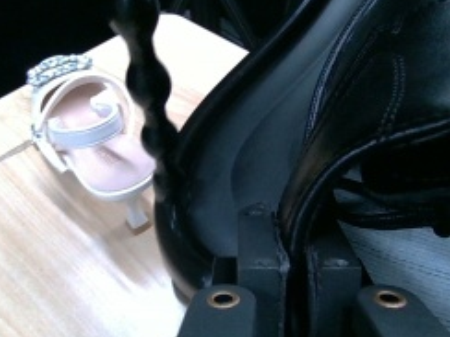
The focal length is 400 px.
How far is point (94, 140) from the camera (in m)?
0.224
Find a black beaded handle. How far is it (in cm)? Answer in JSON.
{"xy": [135, 19], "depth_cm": 12.4}
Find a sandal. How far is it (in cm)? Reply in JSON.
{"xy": [85, 142], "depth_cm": 22.3}
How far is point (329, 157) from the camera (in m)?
0.085
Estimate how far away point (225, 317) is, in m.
0.067
